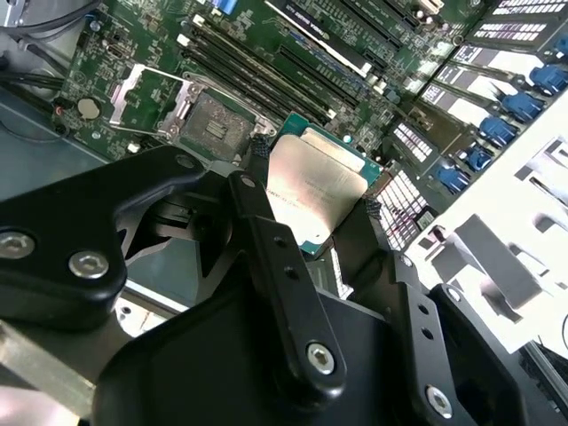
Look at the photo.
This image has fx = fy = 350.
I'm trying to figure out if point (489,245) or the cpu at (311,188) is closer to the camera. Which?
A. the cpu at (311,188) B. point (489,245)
A.
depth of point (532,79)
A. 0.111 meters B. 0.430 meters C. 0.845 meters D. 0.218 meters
D.
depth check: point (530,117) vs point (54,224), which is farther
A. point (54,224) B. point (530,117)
B.
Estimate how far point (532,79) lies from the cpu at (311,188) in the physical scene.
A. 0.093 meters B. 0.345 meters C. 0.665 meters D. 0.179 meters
D.
